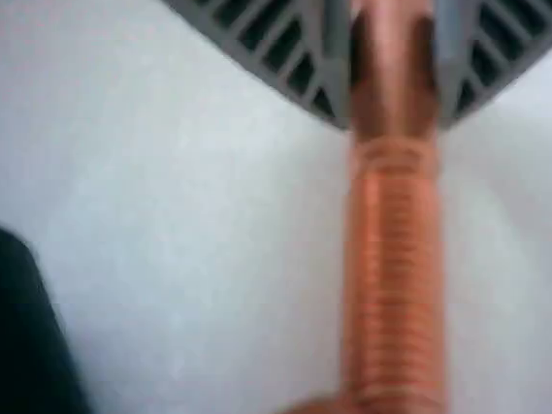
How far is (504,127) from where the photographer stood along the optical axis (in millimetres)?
114

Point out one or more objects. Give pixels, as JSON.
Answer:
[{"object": "bolt", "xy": [394, 270]}]

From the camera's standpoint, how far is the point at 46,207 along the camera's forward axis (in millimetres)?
147

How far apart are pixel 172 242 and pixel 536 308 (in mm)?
125

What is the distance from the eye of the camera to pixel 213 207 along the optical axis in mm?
139

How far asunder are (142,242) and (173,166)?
3.6 centimetres

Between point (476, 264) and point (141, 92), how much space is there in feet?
0.37

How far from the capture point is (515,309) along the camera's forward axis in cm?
14.7

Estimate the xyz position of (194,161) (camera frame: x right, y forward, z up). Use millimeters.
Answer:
(-24, 130, 13)

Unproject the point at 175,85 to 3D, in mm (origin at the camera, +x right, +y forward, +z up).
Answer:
(-27, 116, 32)

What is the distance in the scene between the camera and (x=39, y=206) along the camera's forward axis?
14.7 cm

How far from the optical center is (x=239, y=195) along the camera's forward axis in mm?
135

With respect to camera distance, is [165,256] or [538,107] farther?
[165,256]

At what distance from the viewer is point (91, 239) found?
154 mm

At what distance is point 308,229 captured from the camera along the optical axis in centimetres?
14.0

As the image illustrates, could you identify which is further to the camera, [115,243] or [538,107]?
[115,243]

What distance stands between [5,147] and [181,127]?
0.06 m

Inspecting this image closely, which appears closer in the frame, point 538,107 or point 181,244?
point 538,107
